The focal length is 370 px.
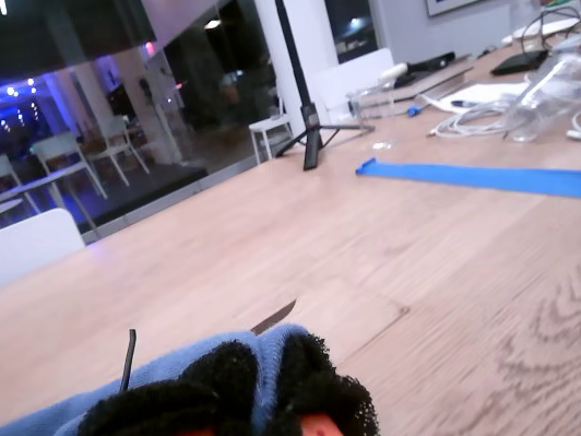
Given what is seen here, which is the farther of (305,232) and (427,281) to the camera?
(305,232)

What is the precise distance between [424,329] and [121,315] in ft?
1.049

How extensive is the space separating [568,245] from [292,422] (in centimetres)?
32.6

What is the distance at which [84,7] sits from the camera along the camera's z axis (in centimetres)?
273.8

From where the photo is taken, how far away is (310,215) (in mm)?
525

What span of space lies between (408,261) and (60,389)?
338mm

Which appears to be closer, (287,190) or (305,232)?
(305,232)

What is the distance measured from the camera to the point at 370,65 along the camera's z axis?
2.227 meters

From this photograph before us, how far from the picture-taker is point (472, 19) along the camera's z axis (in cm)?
433.6

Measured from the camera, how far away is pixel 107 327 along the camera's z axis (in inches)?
15.51

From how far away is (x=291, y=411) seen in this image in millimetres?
82

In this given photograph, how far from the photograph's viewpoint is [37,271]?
660mm

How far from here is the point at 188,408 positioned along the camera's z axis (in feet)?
0.257

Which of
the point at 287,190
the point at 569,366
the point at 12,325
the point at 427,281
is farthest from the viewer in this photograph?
the point at 287,190

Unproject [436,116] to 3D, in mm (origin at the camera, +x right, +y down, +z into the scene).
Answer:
(294, -208, 811)

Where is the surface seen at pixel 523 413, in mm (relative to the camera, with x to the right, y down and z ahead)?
(117, 99, 206)

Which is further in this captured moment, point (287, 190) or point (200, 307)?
point (287, 190)

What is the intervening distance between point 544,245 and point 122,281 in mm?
477

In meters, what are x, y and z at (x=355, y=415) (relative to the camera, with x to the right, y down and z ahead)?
(0.014, 0.044, 0.087)

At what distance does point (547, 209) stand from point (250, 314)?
291 millimetres

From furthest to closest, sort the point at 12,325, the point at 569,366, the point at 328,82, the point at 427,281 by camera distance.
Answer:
1. the point at 328,82
2. the point at 12,325
3. the point at 427,281
4. the point at 569,366

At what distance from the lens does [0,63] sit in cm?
245.6

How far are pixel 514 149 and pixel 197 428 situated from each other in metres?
0.564
